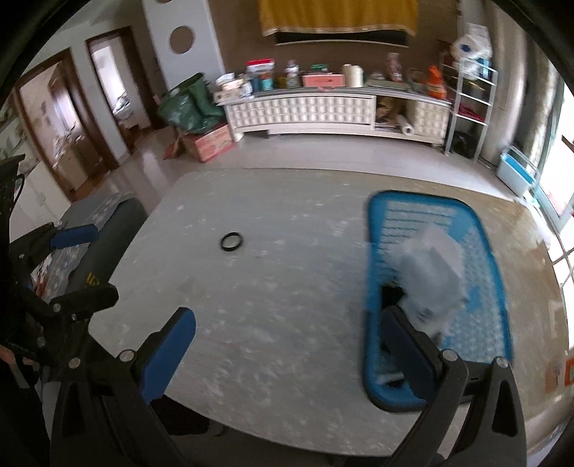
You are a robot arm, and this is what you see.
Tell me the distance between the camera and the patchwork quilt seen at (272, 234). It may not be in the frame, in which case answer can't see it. can't see it
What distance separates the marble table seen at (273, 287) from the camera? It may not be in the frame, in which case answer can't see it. 0.347 metres
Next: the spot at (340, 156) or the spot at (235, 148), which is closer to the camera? the spot at (340, 156)
